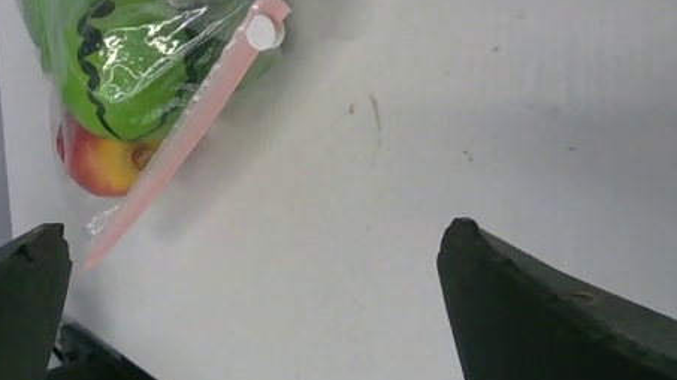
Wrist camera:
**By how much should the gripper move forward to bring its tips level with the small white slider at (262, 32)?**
about 140 millimetres

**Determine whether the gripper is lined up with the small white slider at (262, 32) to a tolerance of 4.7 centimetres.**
no

